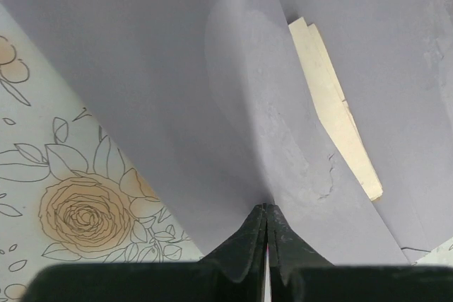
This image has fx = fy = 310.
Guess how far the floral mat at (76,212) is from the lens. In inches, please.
The floral mat at (76,212) sits about 5.3 inches away.
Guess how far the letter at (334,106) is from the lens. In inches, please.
The letter at (334,106) sits about 5.6 inches away.
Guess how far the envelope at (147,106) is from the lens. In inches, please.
The envelope at (147,106) sits about 5.0 inches away.
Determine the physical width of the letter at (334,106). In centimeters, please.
roughly 1.6 centimeters
